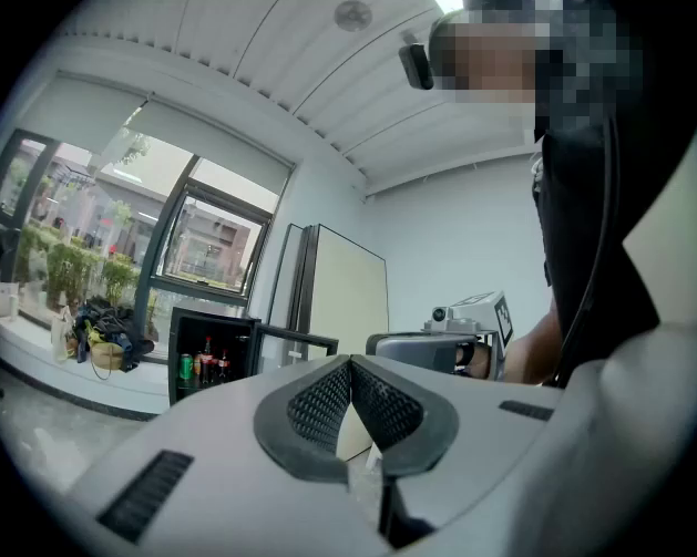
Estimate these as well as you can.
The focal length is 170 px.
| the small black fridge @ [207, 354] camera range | 0.64 m |
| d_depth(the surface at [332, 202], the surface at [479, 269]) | 0.61 m |
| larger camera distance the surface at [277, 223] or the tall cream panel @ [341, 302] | the surface at [277, 223] |
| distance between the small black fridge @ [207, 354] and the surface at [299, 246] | 1.03 m |
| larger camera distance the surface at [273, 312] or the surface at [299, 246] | the surface at [299, 246] |
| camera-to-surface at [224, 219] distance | 1.30 m |
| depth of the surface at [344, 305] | 1.24 m |
